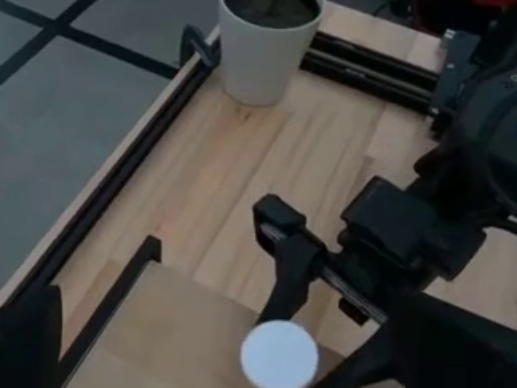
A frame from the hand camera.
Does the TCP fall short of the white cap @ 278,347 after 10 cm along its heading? Yes.
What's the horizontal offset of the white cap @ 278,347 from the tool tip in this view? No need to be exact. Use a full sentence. The lateral move that lines the hand up with the white cap @ 278,347 is 4 cm right.
